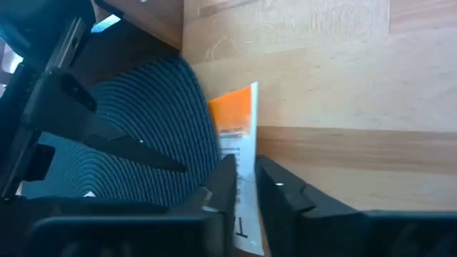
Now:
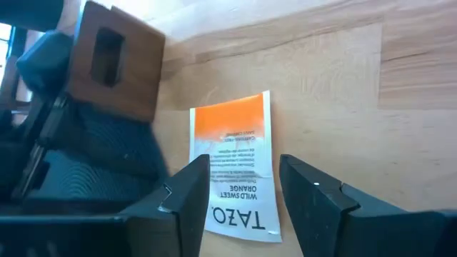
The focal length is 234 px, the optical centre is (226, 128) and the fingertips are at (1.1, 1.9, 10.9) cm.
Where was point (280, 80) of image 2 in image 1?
[289, 21]
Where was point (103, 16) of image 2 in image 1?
out of view
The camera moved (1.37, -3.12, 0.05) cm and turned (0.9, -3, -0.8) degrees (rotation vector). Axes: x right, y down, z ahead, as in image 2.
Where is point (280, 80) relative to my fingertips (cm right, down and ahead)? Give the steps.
Match in image 1: (289, 21)
Lens distortion: small
Without the rotation = (289, 21) rotated by (-0.9, 3, 0.8) degrees = (303, 25)
Parallax in y = 25 - 80 = -55 px
Pixels from centre = 25 - 128 = -103 px
Depth = (focal length * move down - pixels from centre * move ahead) / parallax = (234 * (-3.12) - (-103) * 0.05) / (-55) = (-730.08 - (-5.15)) / (-55) = -724.93 / (-55) = 13.2 cm
Right of the camera = (x - centre x) * depth / focal length = (280 - 226) * 13.2 / 234 = 3.0 cm
Down from the camera = (y - centre y) * depth / focal length = (80 - 128) * 13.2 / 234 = -2.7 cm
From the fingertips = (right, down, depth) - fingertips = (3.0, -2.7, 13.2) - (1.1, 1.9, 10.9) = (1.9, -4.6, 2.3) cm
If I closed now, would that point be between the fingertips? no
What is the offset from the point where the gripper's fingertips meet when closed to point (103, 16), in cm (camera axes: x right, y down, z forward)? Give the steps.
Match in image 1: out of view, so can't triangulate
Estimated depth ~ 16.7 cm
Right of the camera ~ -9.0 cm
Down from the camera ~ -8.1 cm
From the fingertips = (right, down, depth) - fingertips = (-9.0, -8.1, 16.7) - (1.1, 1.9, 10.9) = (-10.1, -10.0, 5.8) cm
If I closed now, would that point be between the fingertips? no
